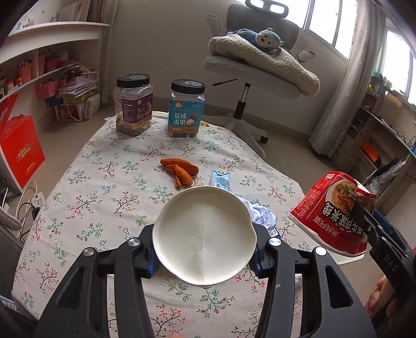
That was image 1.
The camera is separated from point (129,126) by 403 mm.
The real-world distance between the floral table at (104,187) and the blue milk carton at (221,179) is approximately 233 mm.
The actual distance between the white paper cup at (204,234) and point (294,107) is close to 1580 mm.
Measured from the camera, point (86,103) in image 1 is 857 mm away.
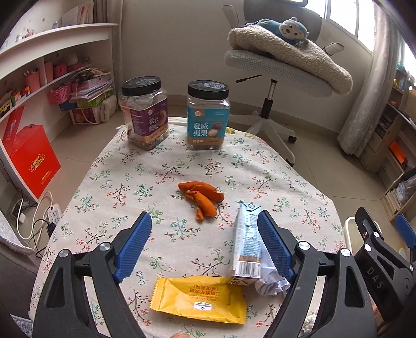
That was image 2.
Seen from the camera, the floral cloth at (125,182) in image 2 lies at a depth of 311 mm.
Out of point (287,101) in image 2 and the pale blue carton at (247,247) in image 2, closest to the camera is the pale blue carton at (247,247) in image 2.
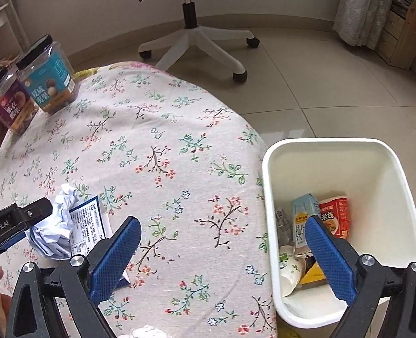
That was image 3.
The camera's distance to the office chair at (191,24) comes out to 661 mm.
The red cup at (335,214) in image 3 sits 327 mm from the camera.
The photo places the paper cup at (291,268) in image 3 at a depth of 298 mm.
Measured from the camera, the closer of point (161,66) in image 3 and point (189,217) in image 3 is point (189,217) in image 3.
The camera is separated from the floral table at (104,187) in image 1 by 278 mm.
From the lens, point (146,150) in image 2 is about 385 mm away.
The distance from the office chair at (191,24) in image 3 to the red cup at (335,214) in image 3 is 814 mm.
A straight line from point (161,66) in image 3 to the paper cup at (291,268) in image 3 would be 749 mm long.
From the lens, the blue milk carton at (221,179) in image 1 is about 286 mm away.
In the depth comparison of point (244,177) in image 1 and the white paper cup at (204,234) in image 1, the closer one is the white paper cup at (204,234) in image 1.
